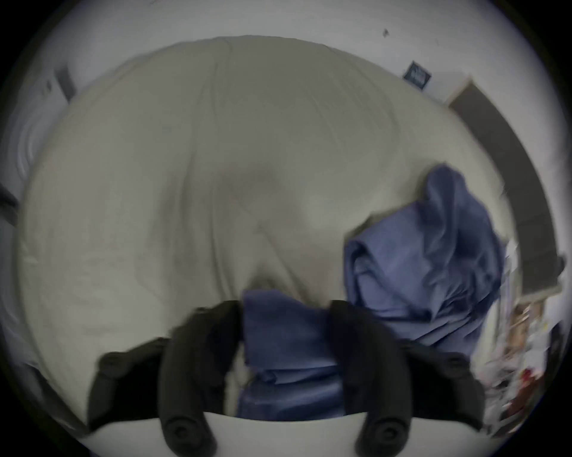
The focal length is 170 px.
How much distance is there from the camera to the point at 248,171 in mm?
136

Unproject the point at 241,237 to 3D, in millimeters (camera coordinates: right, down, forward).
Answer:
(-33, 6, 121)

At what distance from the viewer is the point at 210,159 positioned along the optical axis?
0.133 meters

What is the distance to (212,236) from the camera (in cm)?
11.7

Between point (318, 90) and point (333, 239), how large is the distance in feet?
0.756

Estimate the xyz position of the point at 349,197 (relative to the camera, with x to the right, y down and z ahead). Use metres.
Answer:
(0.058, -0.029, 0.148)

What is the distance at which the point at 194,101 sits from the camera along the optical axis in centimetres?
15.0

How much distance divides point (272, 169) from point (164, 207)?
3.87 inches

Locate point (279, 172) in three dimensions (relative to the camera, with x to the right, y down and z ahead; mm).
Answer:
(-6, -49, 141)

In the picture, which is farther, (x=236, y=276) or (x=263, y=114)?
(x=263, y=114)

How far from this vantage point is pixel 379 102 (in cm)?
23.4

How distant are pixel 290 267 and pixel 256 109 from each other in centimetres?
17.2

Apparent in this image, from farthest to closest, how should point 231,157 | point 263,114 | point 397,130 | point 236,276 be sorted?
point 397,130 > point 263,114 > point 231,157 > point 236,276

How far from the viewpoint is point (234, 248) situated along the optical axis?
0.386 ft

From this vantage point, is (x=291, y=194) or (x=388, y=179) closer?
(x=291, y=194)

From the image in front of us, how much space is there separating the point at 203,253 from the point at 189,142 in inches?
4.27

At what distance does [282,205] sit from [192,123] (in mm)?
137

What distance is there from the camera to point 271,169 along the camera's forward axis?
14.0cm

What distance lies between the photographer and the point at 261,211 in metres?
0.129

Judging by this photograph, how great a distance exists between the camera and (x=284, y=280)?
11.8 cm

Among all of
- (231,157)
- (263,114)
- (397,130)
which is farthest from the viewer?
(397,130)

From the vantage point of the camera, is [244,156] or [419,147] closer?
[244,156]

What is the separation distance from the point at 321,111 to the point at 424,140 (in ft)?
0.784
